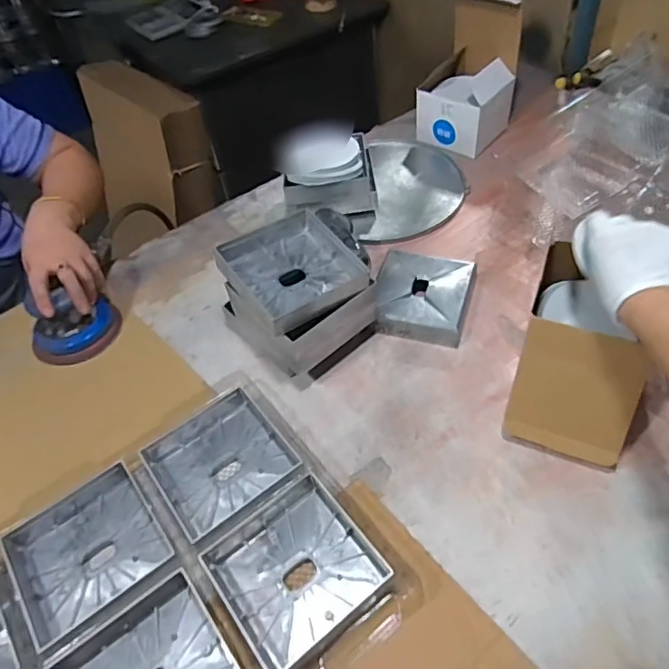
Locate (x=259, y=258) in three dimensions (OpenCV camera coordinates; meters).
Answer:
(-0.091, -0.093, 0.691)

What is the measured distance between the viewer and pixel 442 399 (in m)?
0.669

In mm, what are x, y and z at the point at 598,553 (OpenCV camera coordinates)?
(262, 217, 530)

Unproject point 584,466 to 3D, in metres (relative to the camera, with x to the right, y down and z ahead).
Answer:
(0.272, 0.144, 0.583)

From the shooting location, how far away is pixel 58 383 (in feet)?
2.514

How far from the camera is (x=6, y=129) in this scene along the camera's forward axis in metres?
0.873

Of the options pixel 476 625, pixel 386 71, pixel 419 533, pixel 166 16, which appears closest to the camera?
pixel 476 625

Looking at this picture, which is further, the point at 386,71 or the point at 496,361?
the point at 386,71

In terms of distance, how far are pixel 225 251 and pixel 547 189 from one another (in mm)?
457

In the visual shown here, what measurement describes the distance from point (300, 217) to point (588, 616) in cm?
55.1

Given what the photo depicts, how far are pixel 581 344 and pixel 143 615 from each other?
1.661 feet

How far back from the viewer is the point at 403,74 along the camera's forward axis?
1750 mm

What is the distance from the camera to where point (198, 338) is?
0.783 metres

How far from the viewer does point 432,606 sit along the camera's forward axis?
51.1 cm

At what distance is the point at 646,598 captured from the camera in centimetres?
49.8

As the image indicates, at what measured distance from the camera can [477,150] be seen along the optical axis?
1.011 m

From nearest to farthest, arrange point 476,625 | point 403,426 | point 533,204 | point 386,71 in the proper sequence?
point 476,625 → point 403,426 → point 533,204 → point 386,71

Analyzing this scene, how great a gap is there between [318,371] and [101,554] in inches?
12.39

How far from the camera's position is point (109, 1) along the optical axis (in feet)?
5.683

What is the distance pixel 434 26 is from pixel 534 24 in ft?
1.327

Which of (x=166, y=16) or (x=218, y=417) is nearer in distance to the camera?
(x=218, y=417)

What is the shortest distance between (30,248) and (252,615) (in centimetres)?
54.9
